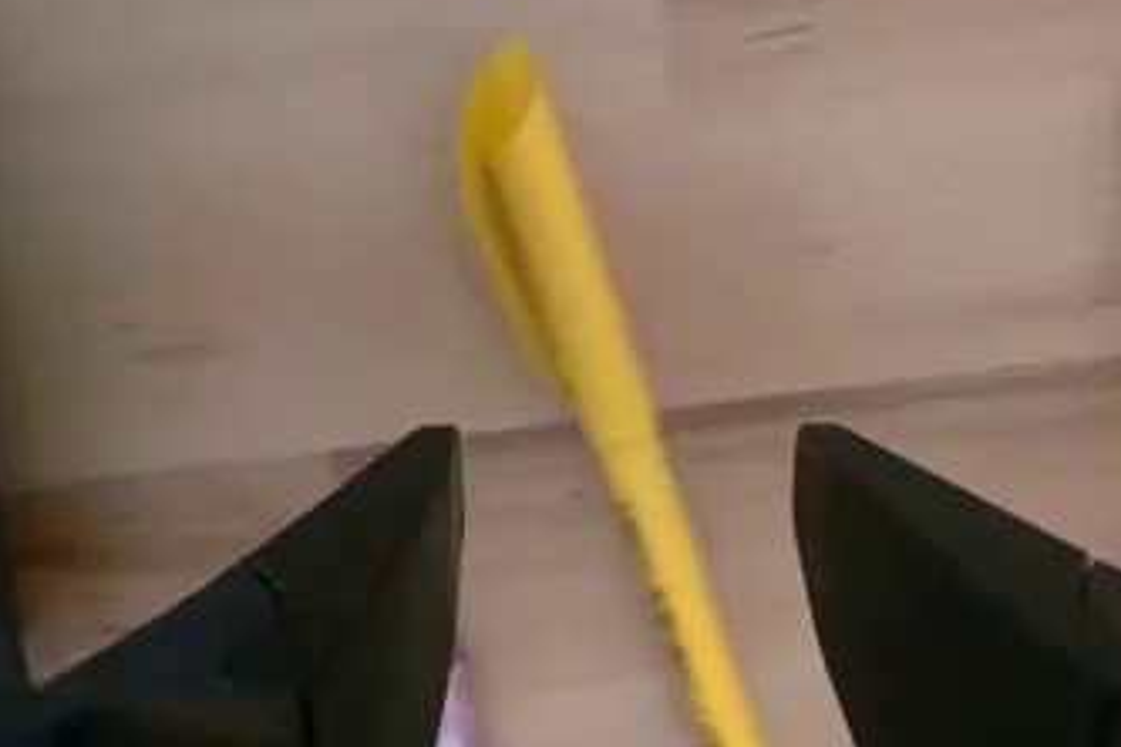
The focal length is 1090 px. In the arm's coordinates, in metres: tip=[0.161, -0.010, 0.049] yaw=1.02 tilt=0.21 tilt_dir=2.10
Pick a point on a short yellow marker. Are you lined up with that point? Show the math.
Short yellow marker: at (580, 351)
Going straight down, the gripper lands at: (564, 352)
Offset right in the image ≈ 0.002 m
Offset up in the image ≈ 0.000 m
Image right, in the arm's axes = (cos(yaw), sin(yaw)) = (cos(1.02), sin(1.02)) = (0.523, 0.852)
Image up, in the arm's axes = (-sin(yaw), cos(yaw)) = (-0.852, 0.523)
Move = offset right × image right + offset up × image up = 0.002 × (0.523, 0.852) + 0.000 × (-0.852, 0.523) = (0.001, 0.002) m
Goal = tip + move = (0.161, -0.010) + (0.001, 0.002) = (0.162, -0.008) m
Distance to move = √(0.001² + 0.002²) = 0.002 m
Lined up (within 0.02 m)? 0.002 < 0.02, so yes
